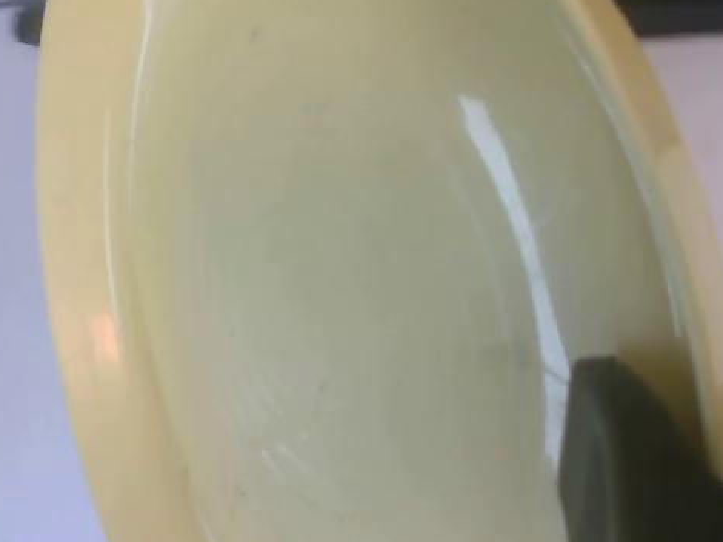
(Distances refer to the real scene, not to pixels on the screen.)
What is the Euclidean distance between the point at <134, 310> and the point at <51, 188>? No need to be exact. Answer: 4 cm or so.
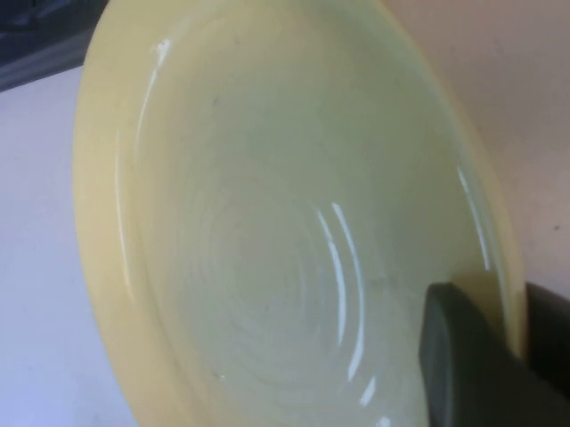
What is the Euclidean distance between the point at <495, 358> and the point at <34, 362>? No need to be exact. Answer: 32 cm or so.
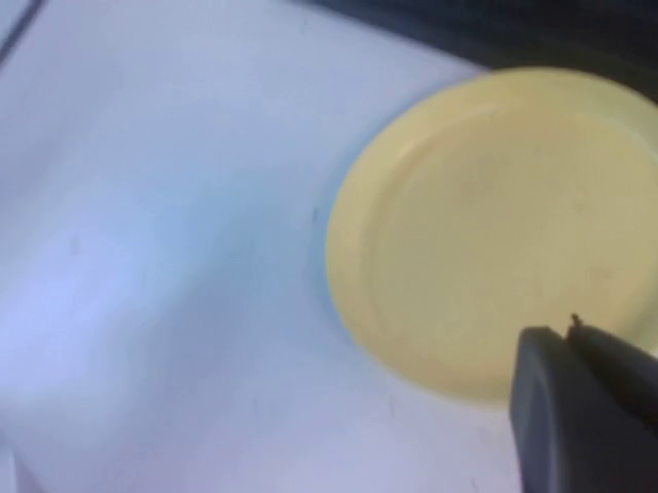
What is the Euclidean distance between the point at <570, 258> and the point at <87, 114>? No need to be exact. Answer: 41 cm or so.
